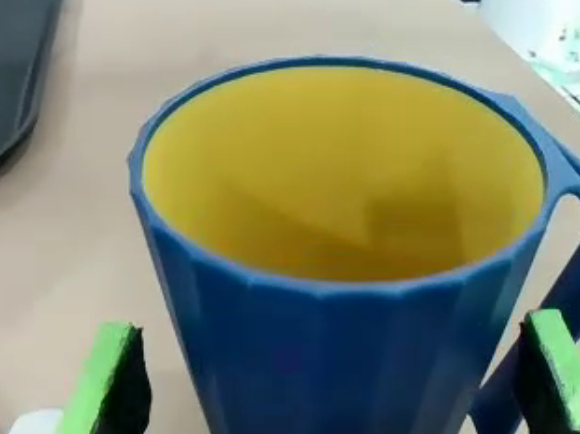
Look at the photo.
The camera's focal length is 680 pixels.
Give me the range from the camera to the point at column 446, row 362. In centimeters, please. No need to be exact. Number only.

11

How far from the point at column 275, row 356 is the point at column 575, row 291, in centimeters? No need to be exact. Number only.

8

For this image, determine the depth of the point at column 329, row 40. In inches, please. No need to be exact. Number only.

17

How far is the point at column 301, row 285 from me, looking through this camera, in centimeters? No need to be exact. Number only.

9

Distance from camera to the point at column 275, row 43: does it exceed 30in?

no

